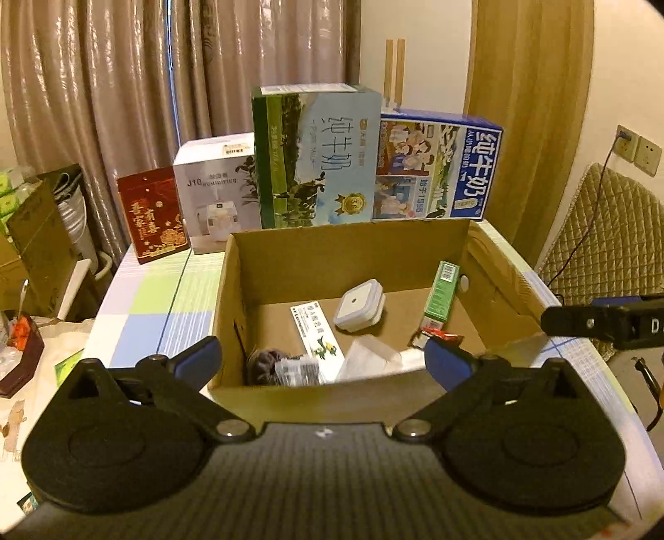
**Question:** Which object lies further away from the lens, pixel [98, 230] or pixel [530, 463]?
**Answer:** pixel [98, 230]

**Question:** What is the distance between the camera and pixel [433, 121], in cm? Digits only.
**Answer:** 50.8

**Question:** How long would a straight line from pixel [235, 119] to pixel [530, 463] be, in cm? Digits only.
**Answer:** 145.3

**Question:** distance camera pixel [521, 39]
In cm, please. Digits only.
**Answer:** 47.8

